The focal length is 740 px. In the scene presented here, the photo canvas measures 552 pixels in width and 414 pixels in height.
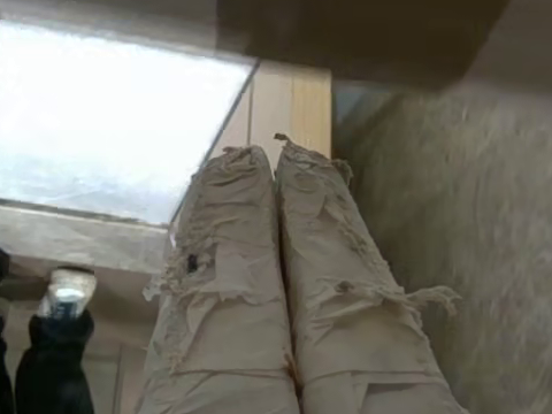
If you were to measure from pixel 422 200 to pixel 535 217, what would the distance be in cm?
18.4

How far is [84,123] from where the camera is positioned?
1.03 meters

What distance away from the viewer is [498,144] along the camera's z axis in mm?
613

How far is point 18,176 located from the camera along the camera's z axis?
118.1cm

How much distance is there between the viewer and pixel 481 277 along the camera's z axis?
0.61m

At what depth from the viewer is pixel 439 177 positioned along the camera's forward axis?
27.81 inches

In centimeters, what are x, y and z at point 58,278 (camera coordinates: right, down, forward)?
(-44.6, 14.6, 148.2)

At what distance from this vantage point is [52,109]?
100.5 centimetres

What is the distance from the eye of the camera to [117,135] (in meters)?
1.06

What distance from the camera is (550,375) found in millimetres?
511

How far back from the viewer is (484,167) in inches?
24.87

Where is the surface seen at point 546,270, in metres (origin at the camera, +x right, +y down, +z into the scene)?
(0.186, 0.044, 0.530)

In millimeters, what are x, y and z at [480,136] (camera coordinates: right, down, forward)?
(170, -60, 643)
